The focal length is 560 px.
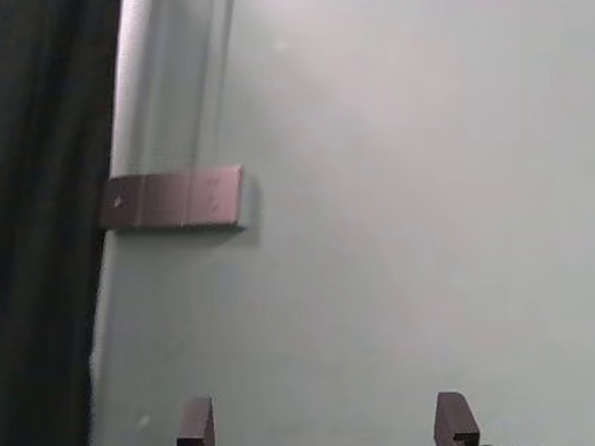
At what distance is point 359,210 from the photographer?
2.514 ft

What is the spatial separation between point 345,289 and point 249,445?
9.92 inches

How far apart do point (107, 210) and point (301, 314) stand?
1.213 ft

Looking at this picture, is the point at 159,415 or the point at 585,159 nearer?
the point at 585,159

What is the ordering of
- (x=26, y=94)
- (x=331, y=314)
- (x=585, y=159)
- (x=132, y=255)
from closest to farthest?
(x=585, y=159)
(x=331, y=314)
(x=26, y=94)
(x=132, y=255)

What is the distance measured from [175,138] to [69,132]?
16.7 cm

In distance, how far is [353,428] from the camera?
71.4 centimetres

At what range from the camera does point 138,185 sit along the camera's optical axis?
87.9 centimetres

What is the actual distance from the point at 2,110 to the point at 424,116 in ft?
2.010

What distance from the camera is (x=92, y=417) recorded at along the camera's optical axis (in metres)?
0.864

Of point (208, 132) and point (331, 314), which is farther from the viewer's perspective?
point (208, 132)

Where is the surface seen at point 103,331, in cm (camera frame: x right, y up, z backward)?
(-31.3, -17.5, -88.9)

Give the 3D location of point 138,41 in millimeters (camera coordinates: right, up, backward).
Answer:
(-278, 318, -952)

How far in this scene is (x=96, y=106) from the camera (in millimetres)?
910

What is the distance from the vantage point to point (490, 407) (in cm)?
65.6

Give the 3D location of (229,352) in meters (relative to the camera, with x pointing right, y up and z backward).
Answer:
(-0.098, -0.187, -0.803)

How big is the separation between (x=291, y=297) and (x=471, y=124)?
33.7 cm

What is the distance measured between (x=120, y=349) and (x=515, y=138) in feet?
2.172

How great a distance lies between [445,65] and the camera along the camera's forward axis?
756 mm

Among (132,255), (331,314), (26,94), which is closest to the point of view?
(331,314)

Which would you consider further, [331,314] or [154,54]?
[154,54]

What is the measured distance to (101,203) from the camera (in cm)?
90.2

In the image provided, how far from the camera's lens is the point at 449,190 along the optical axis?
72.4cm
